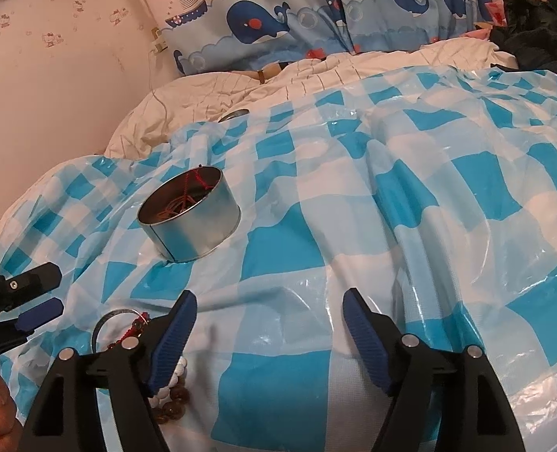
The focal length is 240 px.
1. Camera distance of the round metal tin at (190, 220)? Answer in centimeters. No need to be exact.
The depth is 19 centimeters.
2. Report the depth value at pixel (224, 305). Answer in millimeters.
I'd say 154 millimeters.
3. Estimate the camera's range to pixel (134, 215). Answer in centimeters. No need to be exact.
Looks like 31 centimeters.
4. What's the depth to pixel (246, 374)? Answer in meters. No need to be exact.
Roughly 0.11 meters.
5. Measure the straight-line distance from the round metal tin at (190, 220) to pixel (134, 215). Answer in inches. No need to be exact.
7 inches
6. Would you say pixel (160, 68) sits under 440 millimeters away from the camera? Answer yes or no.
no
